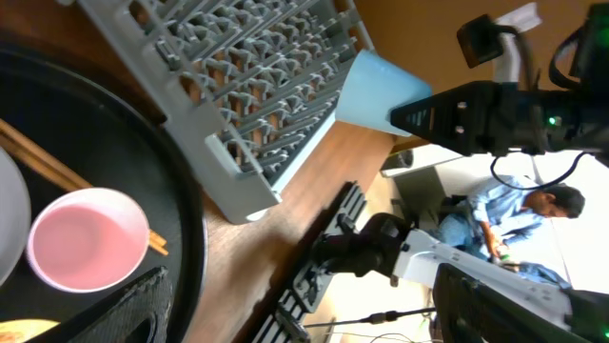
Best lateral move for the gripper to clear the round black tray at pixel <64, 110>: right.
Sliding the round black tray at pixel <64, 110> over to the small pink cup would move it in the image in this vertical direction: down.
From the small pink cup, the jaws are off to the right as seen in the photo.
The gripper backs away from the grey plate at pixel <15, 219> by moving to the right.
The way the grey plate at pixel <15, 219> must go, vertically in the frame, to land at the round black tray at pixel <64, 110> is up.
